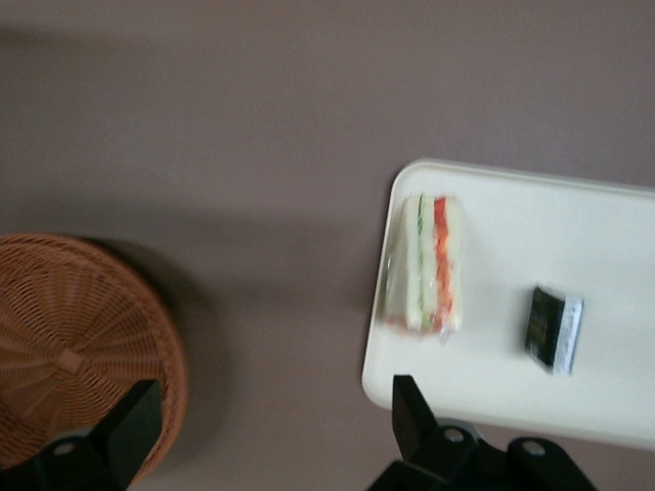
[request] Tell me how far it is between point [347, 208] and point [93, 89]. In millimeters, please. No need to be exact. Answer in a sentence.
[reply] distance from point [347, 208] to point [93, 89] is roughly 297 millimetres
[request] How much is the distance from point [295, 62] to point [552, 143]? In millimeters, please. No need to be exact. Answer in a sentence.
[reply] Measured point to point, point [295, 62] and point [552, 143] are 274 millimetres apart.
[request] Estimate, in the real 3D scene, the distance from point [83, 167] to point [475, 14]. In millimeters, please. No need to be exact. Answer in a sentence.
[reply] Measured point to point, point [83, 167] and point [475, 14] are 437 millimetres apart.
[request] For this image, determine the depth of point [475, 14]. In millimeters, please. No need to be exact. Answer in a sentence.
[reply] Looking through the camera, point [475, 14] is about 387 millimetres away.
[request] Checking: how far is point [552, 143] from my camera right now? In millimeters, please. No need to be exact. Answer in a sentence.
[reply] From the viewpoint of this photo, point [552, 143] is 400 millimetres away.
